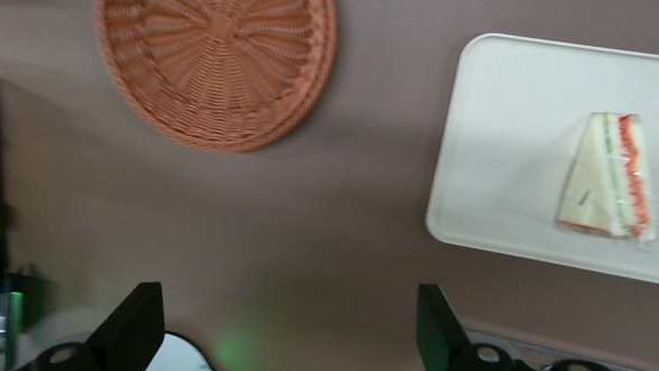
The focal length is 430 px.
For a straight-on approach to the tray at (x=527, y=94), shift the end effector 0.249 m right and 0.061 m up.
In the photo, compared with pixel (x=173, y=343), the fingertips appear higher.
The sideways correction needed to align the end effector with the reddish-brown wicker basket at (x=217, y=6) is 0.118 m left.
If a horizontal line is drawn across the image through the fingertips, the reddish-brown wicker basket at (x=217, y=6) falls above it.
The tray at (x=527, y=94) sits 0.502 m from the camera.
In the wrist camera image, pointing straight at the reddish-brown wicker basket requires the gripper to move up.
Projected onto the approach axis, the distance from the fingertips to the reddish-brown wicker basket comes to 0.395 m.
